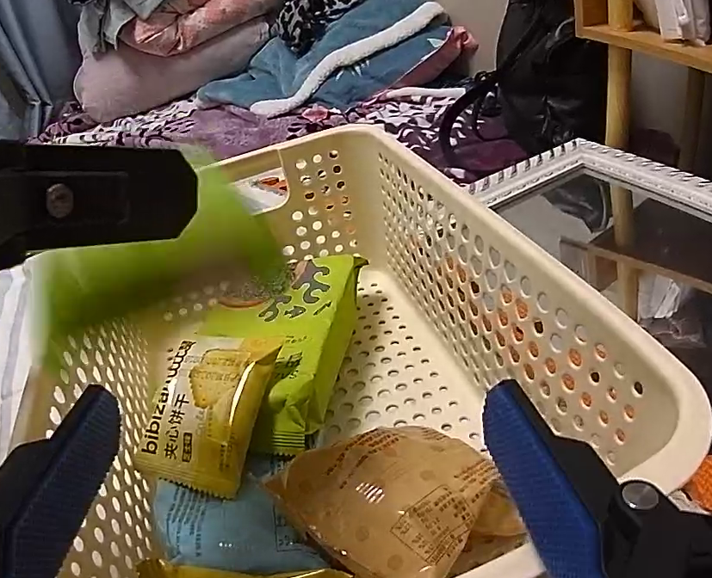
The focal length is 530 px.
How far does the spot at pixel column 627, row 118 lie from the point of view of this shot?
The distance between the lens and the spot at pixel column 627, row 118 is 50.6 cm.

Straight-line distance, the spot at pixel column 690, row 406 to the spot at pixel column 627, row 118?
A straight line from the spot at pixel column 690, row 406 to the spot at pixel column 627, row 118 would be 49.6 cm long.

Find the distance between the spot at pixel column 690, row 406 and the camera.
The camera sees the spot at pixel column 690, row 406 at a depth of 11.3 cm.

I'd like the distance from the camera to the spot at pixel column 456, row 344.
Relative to the camera, the spot at pixel column 456, row 344 sits at a depth of 27.2 cm.

